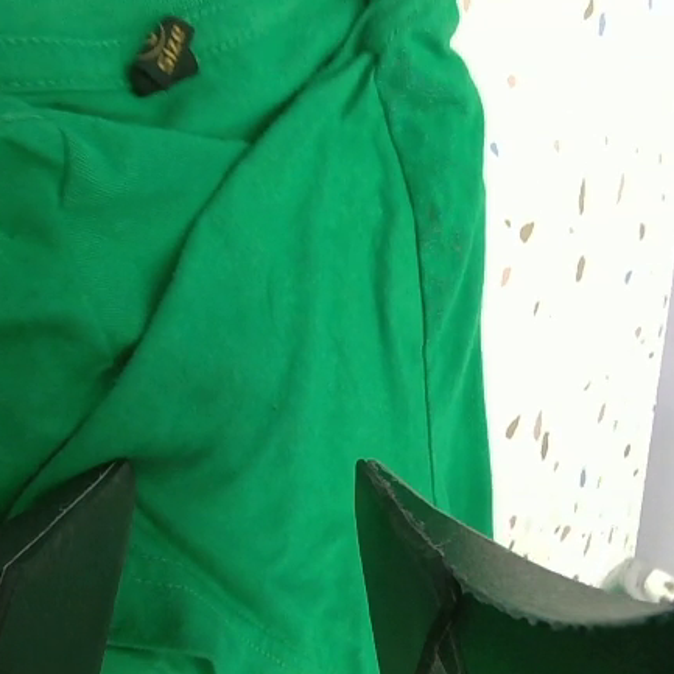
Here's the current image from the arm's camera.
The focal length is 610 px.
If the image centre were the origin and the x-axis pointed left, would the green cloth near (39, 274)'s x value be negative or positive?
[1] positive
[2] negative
[1] positive
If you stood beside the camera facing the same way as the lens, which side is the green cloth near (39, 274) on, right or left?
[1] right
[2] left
[2] left
